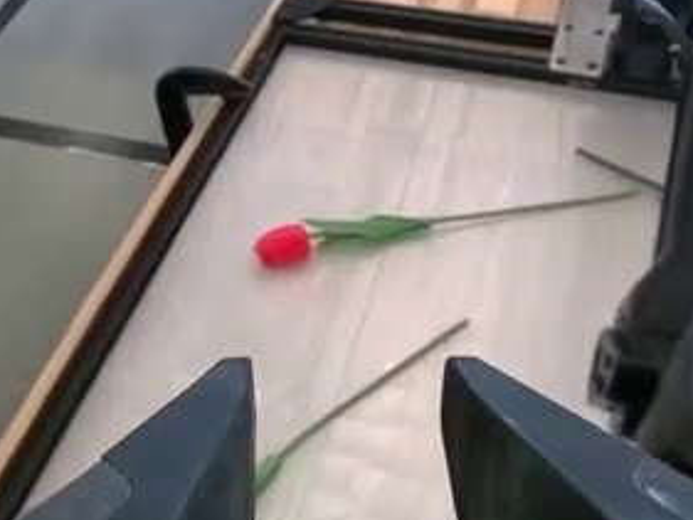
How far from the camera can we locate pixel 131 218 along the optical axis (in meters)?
1.924

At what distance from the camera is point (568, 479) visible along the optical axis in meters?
0.073

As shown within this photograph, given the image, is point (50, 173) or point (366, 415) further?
point (50, 173)

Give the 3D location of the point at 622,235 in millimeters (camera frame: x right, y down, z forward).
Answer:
(232, -21, 703)

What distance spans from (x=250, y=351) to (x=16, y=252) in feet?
4.651

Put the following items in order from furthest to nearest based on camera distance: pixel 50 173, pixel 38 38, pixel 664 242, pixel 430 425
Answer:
pixel 38 38 > pixel 50 173 > pixel 430 425 > pixel 664 242

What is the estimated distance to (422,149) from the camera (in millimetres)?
782

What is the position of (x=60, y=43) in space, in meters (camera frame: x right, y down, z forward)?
(-0.896, -0.677, 2.418)

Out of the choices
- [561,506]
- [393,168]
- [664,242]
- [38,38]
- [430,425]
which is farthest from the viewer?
[38,38]

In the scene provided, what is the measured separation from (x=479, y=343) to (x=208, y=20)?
2.064 metres

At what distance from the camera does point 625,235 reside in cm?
70.3

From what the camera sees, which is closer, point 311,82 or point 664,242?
point 664,242

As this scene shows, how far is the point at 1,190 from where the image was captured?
78.97 inches

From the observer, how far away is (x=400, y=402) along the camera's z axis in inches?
24.12

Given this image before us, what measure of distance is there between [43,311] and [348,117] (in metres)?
1.181

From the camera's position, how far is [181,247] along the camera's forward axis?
71.9cm

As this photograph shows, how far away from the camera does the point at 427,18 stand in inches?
35.03

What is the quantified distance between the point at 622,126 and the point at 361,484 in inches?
17.27

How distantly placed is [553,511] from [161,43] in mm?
2489

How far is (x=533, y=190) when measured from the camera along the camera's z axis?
74.1 centimetres

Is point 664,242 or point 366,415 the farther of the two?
point 366,415

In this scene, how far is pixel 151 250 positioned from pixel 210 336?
0.359 feet

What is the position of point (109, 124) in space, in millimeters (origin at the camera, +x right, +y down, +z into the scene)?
(-659, -375, 2160)
